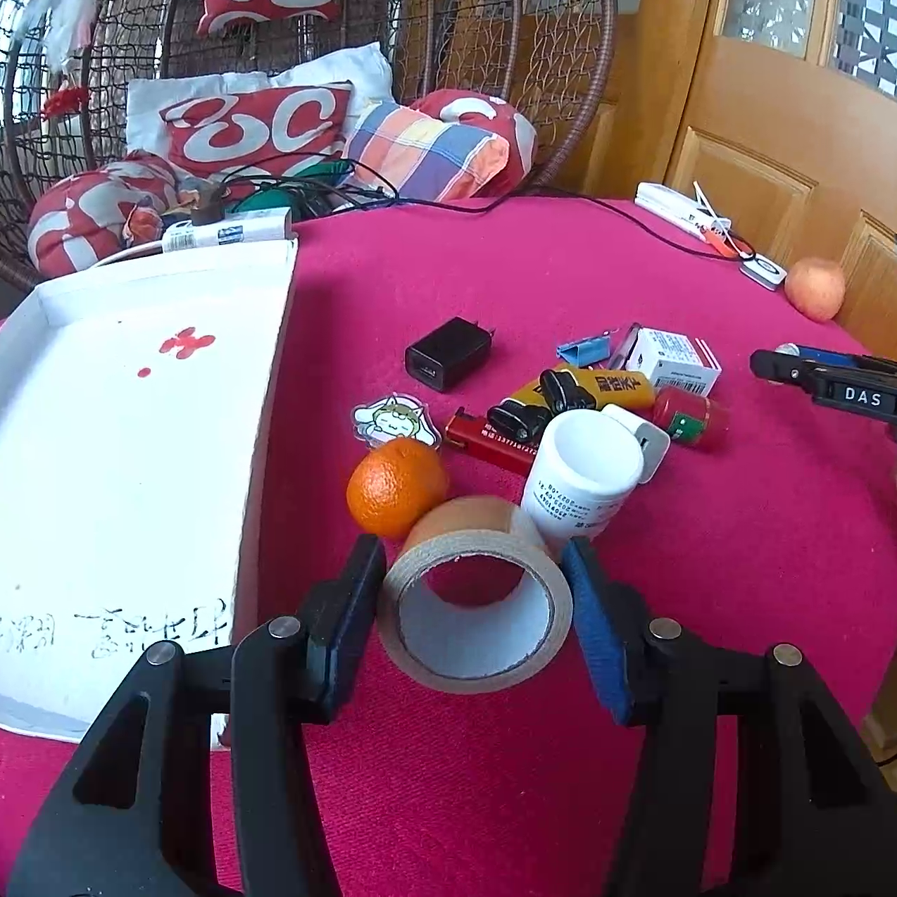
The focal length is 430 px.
**Sorting items by how far they are from the camera, closest first, does the yellow tube come after the brown tape roll?**
yes

**Is it true that the brown tape roll is closer to the camera than the red cylinder at pixel column 688, row 415?**
yes

**To move the view from the brown tape roll over to the red cylinder at pixel column 688, row 415, should the camera pan right or left?**
right

**If pixel rows were numbered from the bottom of the photo upward, which of the black charger or the brown tape roll would sit on a higher-numbered row?**
the black charger

**To check whether a tray fits between them, you run a ruler from the brown tape roll toward the red cylinder at pixel column 688, row 415. Which way in the picture does it point, left or right?**
right

**In a mirrored copy of this image, which would be further right, the yellow tube or the black charger?**
the black charger

